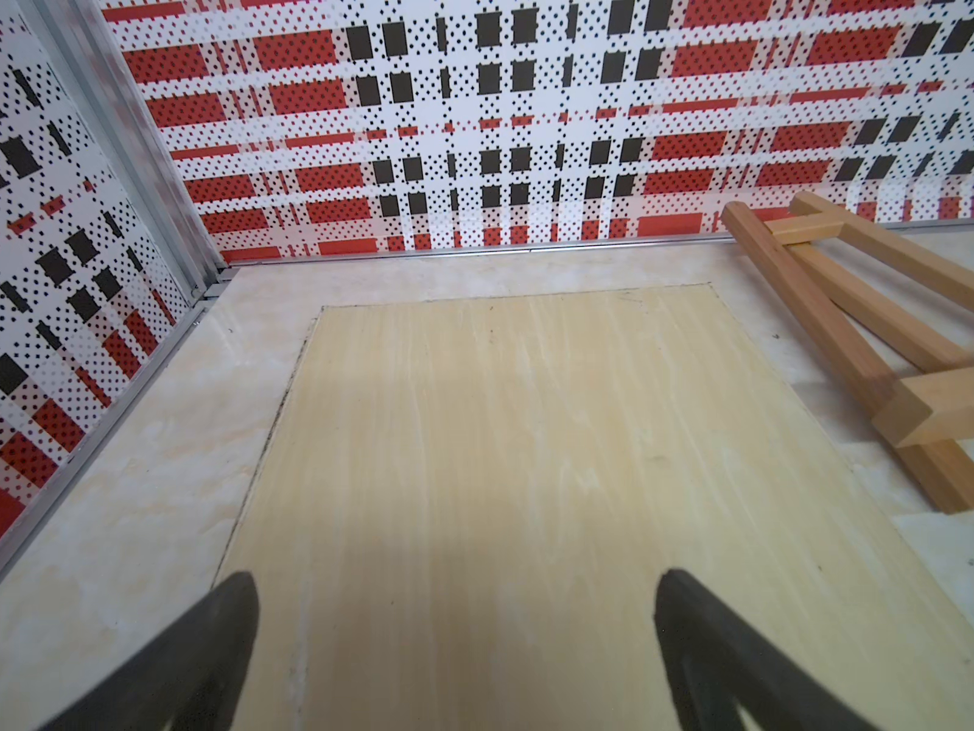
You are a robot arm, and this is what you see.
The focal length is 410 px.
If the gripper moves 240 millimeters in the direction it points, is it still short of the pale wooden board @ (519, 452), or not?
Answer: no
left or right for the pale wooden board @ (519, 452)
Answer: My answer: right.
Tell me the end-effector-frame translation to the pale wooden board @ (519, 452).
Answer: The gripper should go 37 millimeters to the right, 62 millimeters down and 126 millimeters forward.
